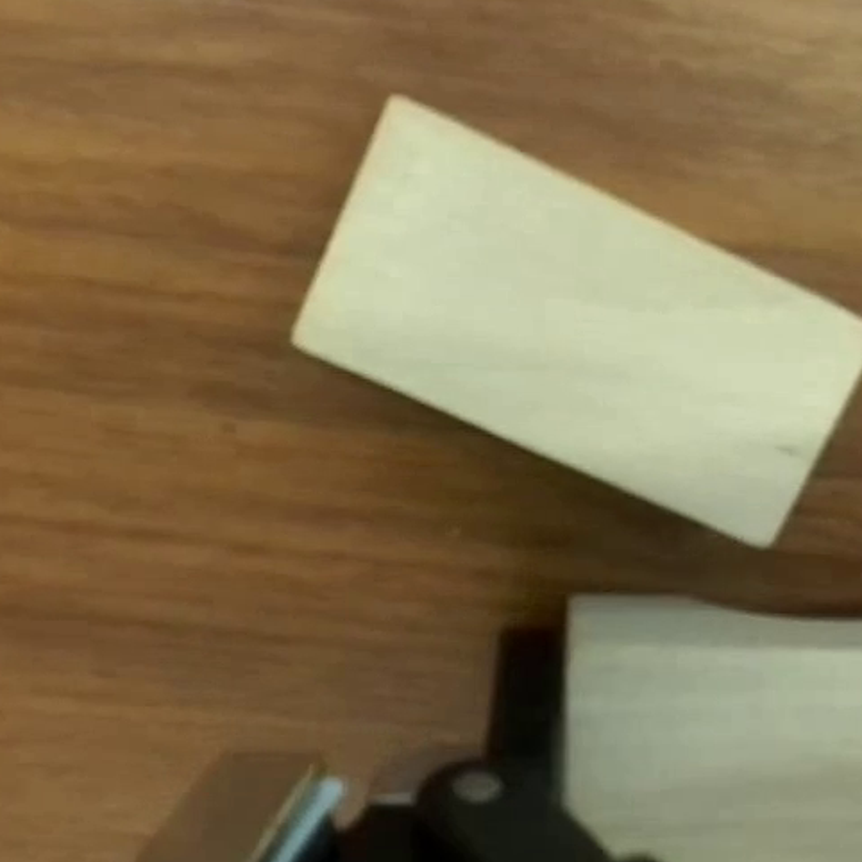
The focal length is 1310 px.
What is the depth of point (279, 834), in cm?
11.1
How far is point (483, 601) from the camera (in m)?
0.18
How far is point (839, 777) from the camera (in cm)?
14.4
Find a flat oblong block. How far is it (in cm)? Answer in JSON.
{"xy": [592, 326], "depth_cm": 15.0}
